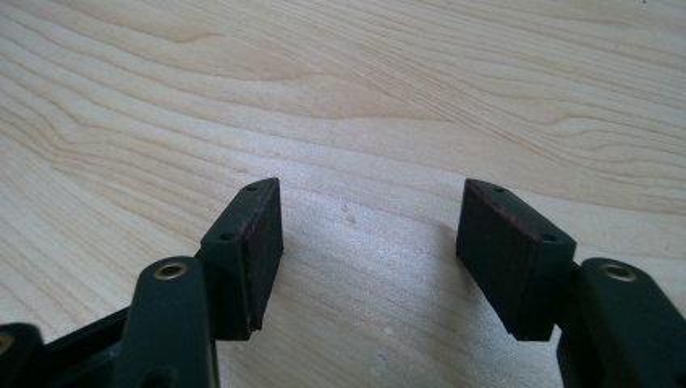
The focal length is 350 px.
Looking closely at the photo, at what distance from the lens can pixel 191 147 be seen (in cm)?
12.5

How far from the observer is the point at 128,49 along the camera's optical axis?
0.496ft

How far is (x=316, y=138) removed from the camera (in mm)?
128

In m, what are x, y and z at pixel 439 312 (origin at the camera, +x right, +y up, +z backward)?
(0.028, -0.033, -0.098)

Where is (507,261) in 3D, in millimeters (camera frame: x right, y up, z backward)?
(34, -14, -71)

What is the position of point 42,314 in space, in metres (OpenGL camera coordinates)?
(-0.083, -0.034, -0.097)

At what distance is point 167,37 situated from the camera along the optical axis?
15.5 cm

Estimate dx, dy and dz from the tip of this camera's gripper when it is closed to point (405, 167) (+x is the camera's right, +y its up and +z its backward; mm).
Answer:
(14, 13, -11)

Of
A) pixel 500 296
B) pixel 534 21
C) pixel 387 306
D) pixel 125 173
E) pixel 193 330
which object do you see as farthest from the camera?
pixel 534 21

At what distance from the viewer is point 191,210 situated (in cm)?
11.3

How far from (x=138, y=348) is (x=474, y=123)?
0.124 meters

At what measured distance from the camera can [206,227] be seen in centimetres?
11.0

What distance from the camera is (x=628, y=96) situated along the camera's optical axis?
139mm

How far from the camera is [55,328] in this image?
0.095 metres

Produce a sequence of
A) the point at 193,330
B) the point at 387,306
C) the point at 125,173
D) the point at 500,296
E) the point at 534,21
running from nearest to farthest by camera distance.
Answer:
the point at 193,330, the point at 500,296, the point at 387,306, the point at 125,173, the point at 534,21

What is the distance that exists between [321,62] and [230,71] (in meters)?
0.038

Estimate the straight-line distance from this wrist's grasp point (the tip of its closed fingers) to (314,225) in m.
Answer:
0.018

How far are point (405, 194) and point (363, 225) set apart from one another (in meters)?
0.018

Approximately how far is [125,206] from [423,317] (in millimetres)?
100

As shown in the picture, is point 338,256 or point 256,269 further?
point 338,256

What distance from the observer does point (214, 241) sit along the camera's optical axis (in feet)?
0.212

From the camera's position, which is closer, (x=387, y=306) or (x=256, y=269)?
(x=256, y=269)

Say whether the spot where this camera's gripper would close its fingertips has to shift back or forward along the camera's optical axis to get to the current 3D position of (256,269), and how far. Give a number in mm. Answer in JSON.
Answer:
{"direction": "back", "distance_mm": 39}

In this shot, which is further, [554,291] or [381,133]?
[381,133]

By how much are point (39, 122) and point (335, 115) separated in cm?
11.2

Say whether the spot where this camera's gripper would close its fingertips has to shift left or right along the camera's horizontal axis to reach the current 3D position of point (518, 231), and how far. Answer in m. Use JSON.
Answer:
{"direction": "right", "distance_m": 0.026}
